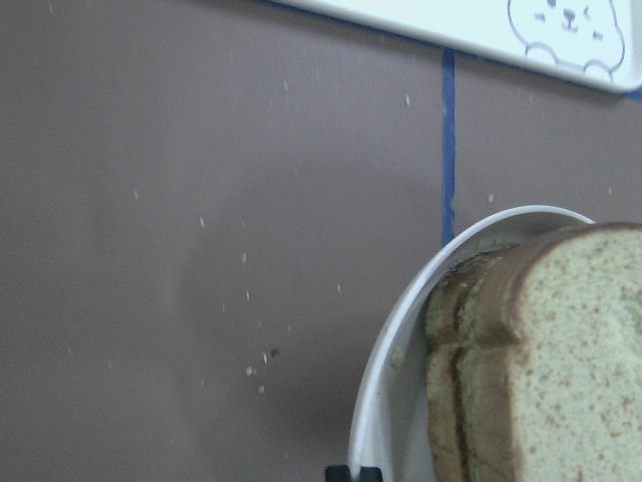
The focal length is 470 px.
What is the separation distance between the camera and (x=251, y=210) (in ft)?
0.841

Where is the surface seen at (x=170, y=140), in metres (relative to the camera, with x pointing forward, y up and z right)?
(0.245, 0.054, -0.080)

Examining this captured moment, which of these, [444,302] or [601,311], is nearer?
[601,311]

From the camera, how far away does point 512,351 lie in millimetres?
140

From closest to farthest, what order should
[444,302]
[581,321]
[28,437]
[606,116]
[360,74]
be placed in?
[581,321] → [444,302] → [28,437] → [360,74] → [606,116]

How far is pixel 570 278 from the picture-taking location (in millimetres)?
146

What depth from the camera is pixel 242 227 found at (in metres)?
0.254

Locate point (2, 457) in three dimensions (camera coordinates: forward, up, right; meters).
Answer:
(0.207, -0.096, -0.143)

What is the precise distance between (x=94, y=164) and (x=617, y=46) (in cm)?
38.8

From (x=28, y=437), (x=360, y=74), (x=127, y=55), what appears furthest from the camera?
(x=360, y=74)

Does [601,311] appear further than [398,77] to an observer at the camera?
No

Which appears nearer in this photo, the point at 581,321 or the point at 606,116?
the point at 581,321

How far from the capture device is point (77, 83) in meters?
0.233

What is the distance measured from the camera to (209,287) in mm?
245

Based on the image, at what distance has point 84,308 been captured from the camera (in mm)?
224

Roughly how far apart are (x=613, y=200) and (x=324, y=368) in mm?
259

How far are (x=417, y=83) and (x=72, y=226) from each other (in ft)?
0.719

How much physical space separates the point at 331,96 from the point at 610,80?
233 mm

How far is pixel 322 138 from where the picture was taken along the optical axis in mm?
275

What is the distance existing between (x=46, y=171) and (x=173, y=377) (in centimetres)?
11.8

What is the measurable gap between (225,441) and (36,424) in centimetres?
8.8

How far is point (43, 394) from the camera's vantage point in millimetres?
215

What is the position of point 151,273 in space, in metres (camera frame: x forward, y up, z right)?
(0.236, -0.015, -0.086)
